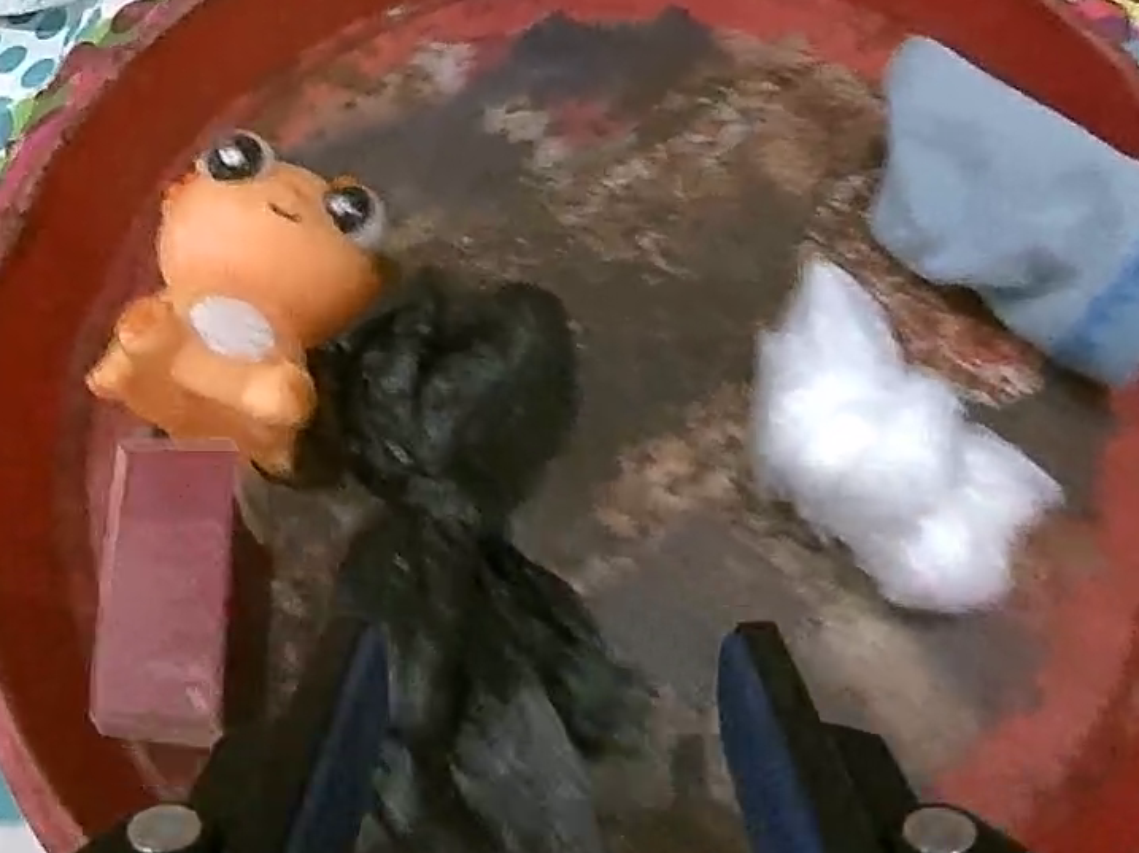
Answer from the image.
**Question:** To move the orange toy animal to the centre of the picture, should it be slid right or left? Format: JSON
**Answer:** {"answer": "right"}

**Question:** For the shortest reach from an image edge to the orange toy animal, should the arm enter from the left or right edge? Format: JSON
**Answer:** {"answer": "left"}

**Question:** Cutting the print down the middle and keeping only the right piece, would you still have most of the maroon box at (162,590)? Format: JSON
**Answer:** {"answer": "no"}

